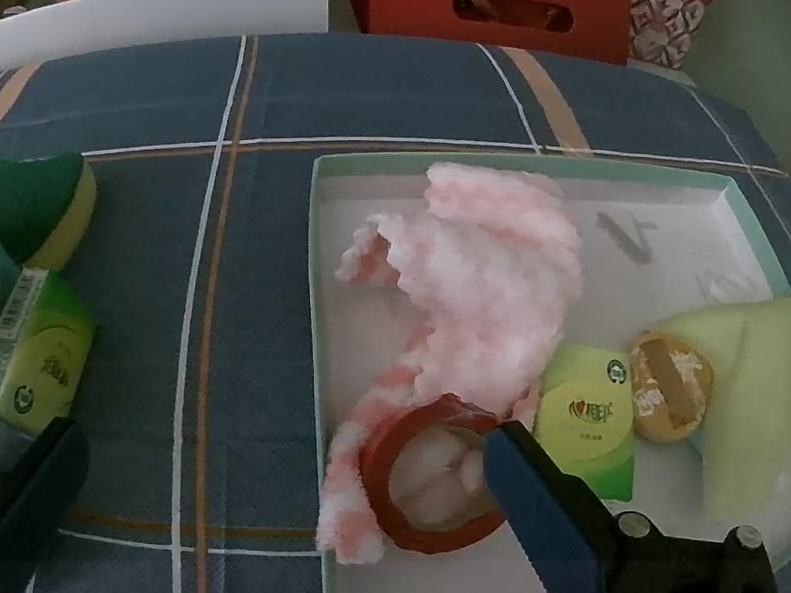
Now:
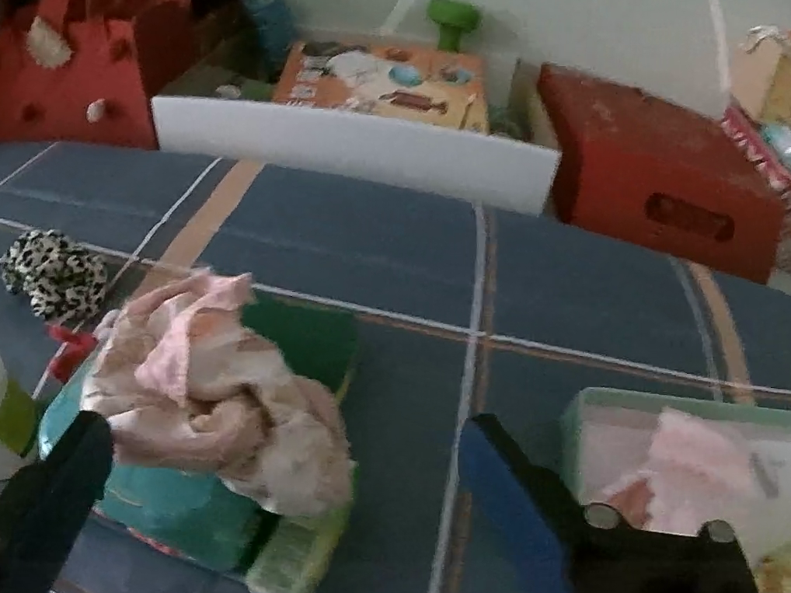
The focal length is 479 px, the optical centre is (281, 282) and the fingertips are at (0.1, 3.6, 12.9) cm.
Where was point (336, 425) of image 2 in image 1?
out of view
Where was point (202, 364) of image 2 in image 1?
out of view
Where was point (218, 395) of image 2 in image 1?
out of view
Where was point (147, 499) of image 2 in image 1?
out of view
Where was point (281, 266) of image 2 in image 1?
[44, 139]
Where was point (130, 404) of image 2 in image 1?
out of view
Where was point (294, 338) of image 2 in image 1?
[27, 187]
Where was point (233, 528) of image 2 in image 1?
out of view
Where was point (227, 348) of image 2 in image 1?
out of view
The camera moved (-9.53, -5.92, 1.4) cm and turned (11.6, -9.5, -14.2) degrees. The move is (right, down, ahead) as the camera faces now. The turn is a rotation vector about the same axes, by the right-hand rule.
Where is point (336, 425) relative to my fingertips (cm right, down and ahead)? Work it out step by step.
Match in image 1: out of view, so can't triangulate
Depth ≈ 14.2 cm
Right of the camera ≈ 1.7 cm
Down from the camera ≈ 4.4 cm
From the fingertips = (right, down, depth) - fingertips = (1.7, 4.4, 14.2) - (0.1, 3.6, 12.9) = (1.6, 0.8, 1.3) cm
Between the fingers? maybe
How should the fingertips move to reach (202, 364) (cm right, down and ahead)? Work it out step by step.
Match in image 1: out of view, so can't triangulate
Depth ≈ 13.1 cm
Right of the camera = (x - centre x) * depth / focal length = (202 - 281) * 13.1 / 479 = -2.2 cm
Down from the camera = (y - centre y) * depth / focal length = (364 - 282) * 13.1 / 479 = 2.2 cm
From the fingertips = (right, down, depth) - fingertips = (-2.2, 2.2, 13.1) - (0.1, 3.6, 12.9) = (-2.3, -1.4, 0.2) cm
Between the fingers? maybe
